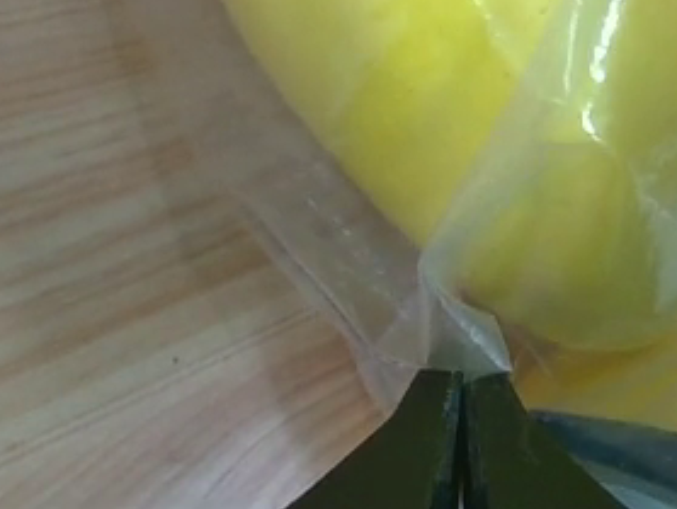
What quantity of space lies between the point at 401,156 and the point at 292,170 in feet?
0.064

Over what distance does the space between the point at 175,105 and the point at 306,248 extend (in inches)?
1.14

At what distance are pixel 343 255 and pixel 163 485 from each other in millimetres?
44

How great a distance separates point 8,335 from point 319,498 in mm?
59

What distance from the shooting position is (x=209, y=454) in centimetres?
15.0

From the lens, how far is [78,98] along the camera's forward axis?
0.125m

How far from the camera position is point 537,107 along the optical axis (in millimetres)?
124

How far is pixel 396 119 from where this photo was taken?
12.3 centimetres

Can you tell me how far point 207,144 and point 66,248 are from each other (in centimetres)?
2.4

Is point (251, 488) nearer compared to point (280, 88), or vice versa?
point (280, 88)

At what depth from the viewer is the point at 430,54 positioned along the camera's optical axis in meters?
0.120

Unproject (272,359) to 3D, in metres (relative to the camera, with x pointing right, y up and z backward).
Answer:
(-0.010, -0.016, -0.152)

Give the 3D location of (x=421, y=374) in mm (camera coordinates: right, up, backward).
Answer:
(11, -16, -127)

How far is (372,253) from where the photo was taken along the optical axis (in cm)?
13.9

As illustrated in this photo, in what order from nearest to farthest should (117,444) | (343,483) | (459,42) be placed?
1. (343,483)
2. (459,42)
3. (117,444)

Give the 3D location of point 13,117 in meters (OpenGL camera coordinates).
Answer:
(-0.039, 0.017, -0.121)

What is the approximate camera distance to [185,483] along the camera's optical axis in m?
0.149

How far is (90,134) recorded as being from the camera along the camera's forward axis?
0.127 meters

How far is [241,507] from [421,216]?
0.196ft

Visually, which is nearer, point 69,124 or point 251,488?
point 69,124

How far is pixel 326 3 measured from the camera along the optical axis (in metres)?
0.117

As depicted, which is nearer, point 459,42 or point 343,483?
point 343,483

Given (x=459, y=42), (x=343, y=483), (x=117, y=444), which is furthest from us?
(x=117, y=444)
